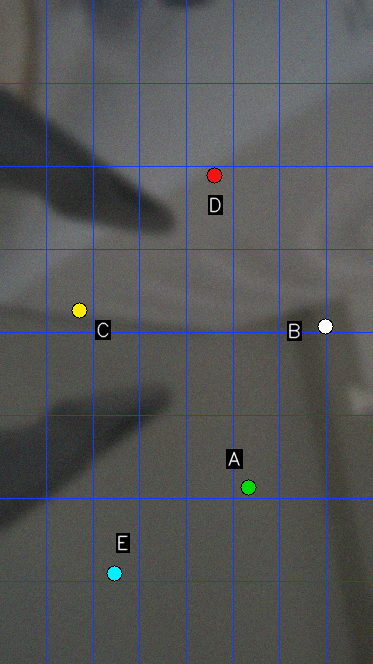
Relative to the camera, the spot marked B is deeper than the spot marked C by 0.31 meters.
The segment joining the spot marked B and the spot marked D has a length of 0.61 meters.
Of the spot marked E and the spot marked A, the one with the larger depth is the spot marked A.
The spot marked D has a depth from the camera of 0.21 meters.
